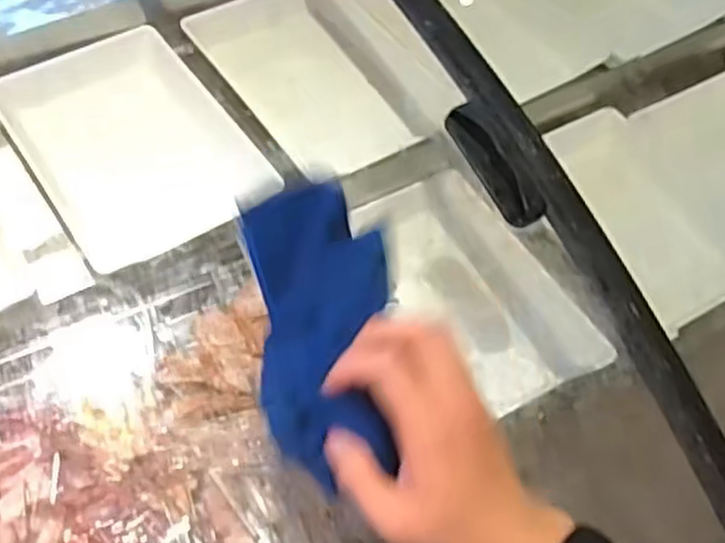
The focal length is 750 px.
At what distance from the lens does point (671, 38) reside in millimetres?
1056

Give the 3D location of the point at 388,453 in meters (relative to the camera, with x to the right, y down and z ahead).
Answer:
(0.013, 0.097, 0.397)

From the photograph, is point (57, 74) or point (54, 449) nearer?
point (54, 449)

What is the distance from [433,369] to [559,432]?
243 mm

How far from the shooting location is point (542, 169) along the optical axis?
65.5cm

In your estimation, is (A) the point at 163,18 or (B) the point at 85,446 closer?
(B) the point at 85,446

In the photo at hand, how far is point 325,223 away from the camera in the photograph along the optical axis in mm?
426

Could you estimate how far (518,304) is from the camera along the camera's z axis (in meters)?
0.85

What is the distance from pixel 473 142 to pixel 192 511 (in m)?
0.39

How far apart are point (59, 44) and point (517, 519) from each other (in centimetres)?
71.2

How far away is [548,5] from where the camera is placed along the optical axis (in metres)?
1.08

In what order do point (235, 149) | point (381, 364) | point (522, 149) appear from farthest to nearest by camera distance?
point (235, 149), point (522, 149), point (381, 364)

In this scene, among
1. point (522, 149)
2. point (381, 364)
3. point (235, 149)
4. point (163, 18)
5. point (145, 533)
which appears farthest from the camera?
point (163, 18)

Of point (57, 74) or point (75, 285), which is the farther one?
point (57, 74)

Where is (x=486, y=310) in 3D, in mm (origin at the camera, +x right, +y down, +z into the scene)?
(135, 44, 848)

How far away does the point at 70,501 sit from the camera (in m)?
0.58

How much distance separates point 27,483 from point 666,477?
515 millimetres

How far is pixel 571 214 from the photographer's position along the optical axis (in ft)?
2.12

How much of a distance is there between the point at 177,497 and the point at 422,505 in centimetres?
30.6

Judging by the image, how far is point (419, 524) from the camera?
1.248 feet

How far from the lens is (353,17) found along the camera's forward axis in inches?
35.98

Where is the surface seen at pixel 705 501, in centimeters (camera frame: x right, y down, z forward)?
(27.4, 18.6, 62.3)

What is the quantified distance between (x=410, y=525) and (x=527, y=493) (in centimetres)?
21.4
